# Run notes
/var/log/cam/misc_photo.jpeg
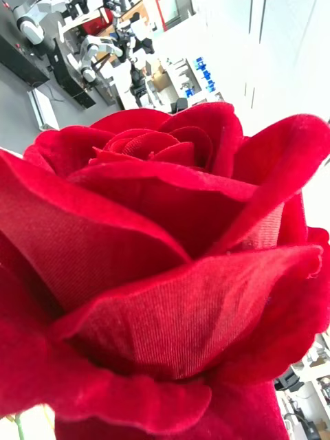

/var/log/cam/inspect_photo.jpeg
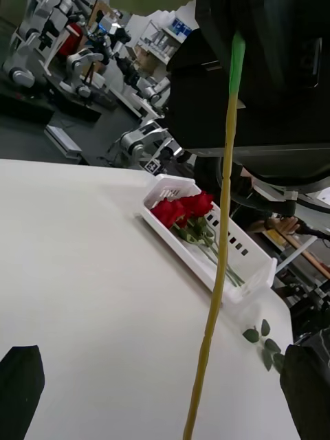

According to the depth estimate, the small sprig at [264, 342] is 0.61 m from the camera.
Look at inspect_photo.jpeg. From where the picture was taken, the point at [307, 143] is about 0.12 m away.
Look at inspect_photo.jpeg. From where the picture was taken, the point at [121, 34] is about 3.23 m away.
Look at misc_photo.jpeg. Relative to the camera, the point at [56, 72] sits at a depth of 3.06 m.
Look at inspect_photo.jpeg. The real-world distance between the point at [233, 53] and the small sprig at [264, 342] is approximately 0.66 m.
